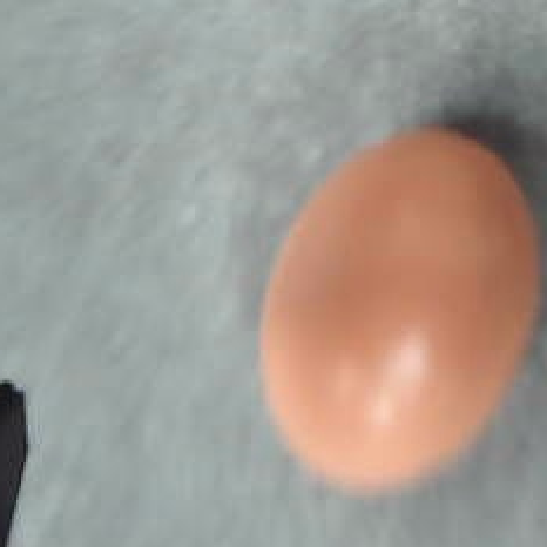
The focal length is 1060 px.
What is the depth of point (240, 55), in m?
0.213
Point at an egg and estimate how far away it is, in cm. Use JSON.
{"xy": [400, 304], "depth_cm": 16.1}
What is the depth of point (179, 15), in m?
0.217
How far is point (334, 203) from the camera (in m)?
0.173
